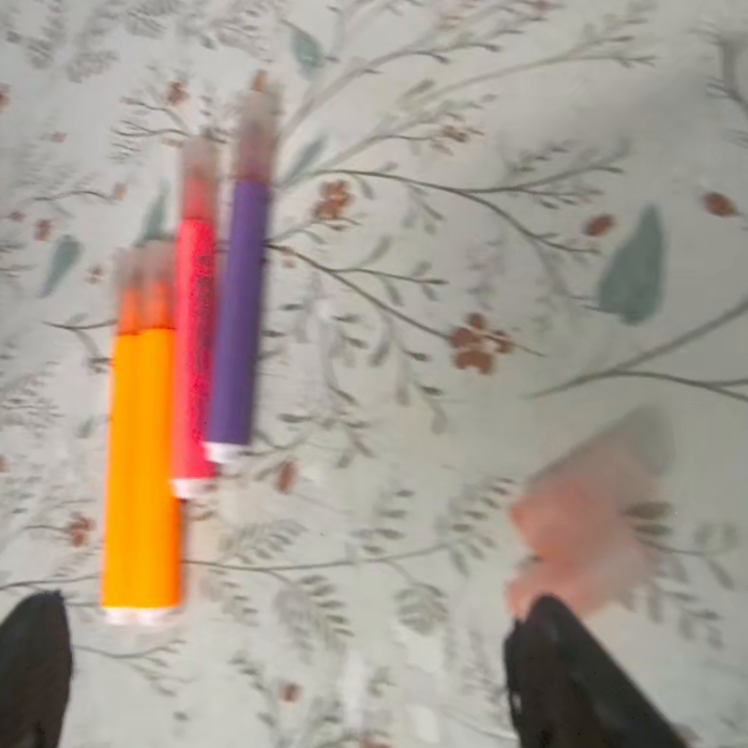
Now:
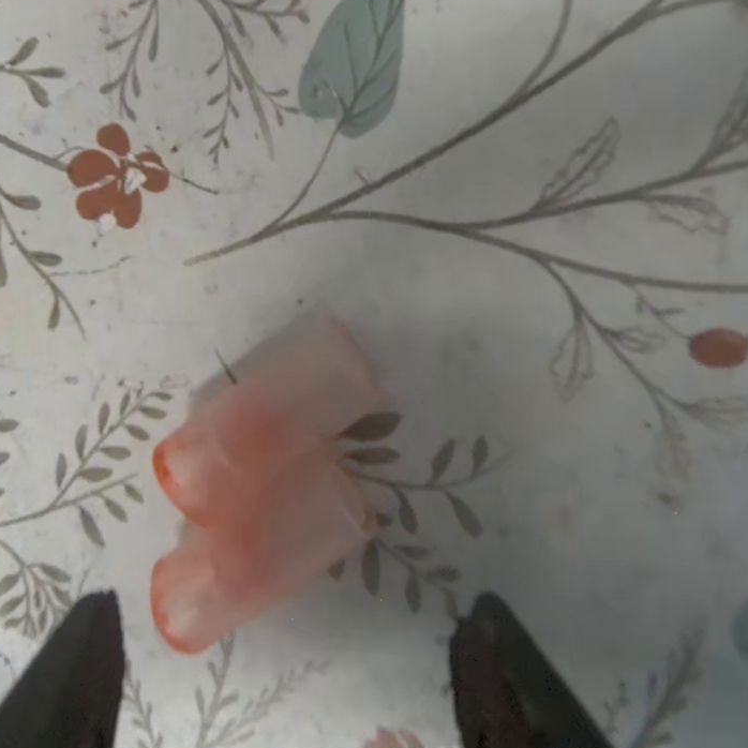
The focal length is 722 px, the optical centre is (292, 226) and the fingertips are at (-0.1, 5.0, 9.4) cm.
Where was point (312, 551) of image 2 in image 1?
[613, 591]
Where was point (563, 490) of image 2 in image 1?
out of view
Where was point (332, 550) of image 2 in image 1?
[626, 591]
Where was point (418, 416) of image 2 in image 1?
[684, 505]
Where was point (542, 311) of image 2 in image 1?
out of view
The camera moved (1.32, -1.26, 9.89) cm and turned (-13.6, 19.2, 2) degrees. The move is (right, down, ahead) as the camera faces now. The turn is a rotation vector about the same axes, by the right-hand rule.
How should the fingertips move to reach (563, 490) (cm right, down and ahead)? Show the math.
In image 1: out of view, so can't triangulate
Depth ~ 11.2 cm
Right of the camera ~ 4.2 cm
Down from the camera ~ 3.9 cm
Offset = (right, down, depth) - fingertips = (4.2, 3.9, 11.2) - (-0.1, 5.0, 9.4) = (4.3, -1.1, 1.8) cm
If I closed now, would that point be between the fingertips? no
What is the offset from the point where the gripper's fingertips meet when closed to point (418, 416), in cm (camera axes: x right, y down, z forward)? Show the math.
In image 1: (684, 505)
Lens distortion: small, but non-square pixels can throw off triangulation
Depth ~ 11.7 cm
Right of the camera ~ 2.1 cm
Down from the camera ~ 2.9 cm
Offset = (right, down, depth) - fingertips = (2.1, 2.9, 11.7) - (-0.1, 5.0, 9.4) = (2.2, -2.1, 2.3) cm
If I closed now, would that point be between the fingertips? no
